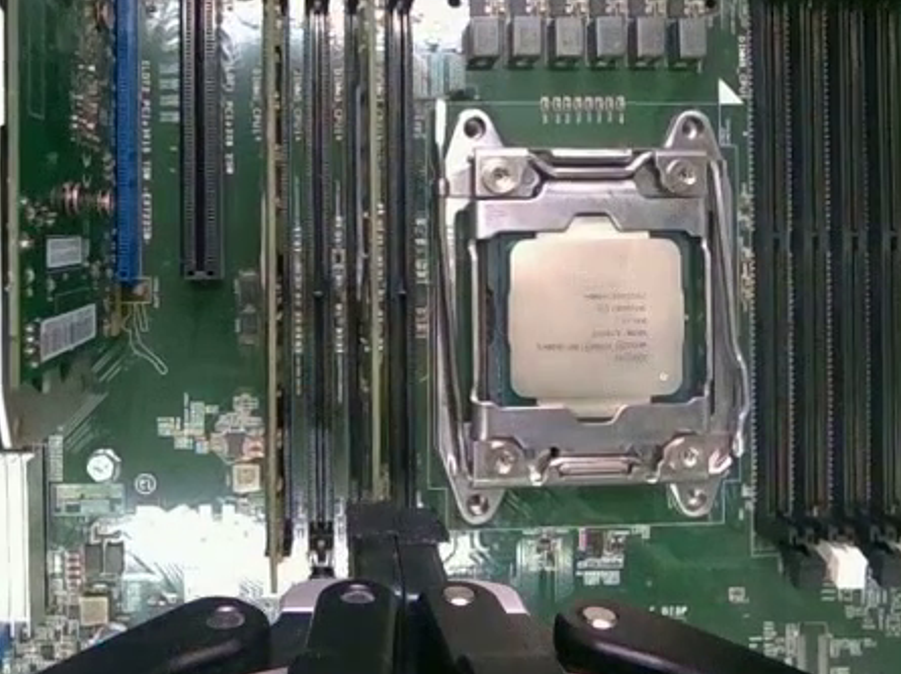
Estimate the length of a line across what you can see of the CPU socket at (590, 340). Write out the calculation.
Actual span ≈ 8.3 cm
Endpoints: (587, 150), (593, 484)
Span in the image = sqrt((593 - 587)^2 + (484 - 150)^2) = 334 px
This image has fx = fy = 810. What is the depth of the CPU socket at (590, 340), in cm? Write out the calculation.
Distance from the camera = focal length * actual span / span in the image = 810 * 8.3 / 334 = 20.1 cm
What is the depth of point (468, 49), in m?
0.199
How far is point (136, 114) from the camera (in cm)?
19.8
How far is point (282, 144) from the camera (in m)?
0.198
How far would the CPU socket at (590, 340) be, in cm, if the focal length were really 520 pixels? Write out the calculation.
Distance from the camera = focal length * actual span / span in the image = 520 * 8.3 / 334 = 12.9 cm
